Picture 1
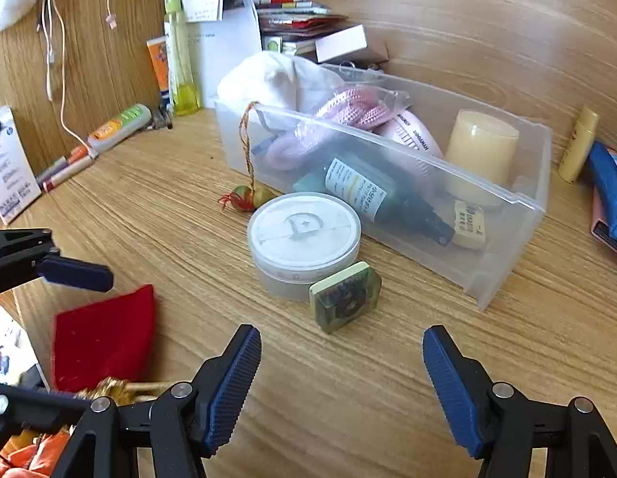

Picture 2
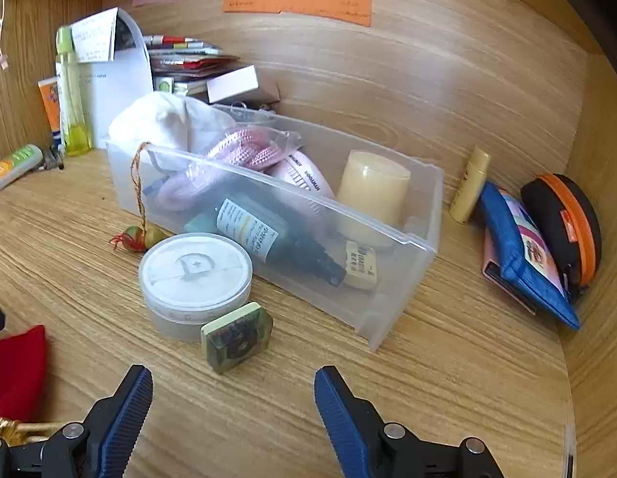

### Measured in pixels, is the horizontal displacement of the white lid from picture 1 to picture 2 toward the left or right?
Left

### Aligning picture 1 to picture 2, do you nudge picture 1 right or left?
Left

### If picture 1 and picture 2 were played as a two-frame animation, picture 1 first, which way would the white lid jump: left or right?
Left

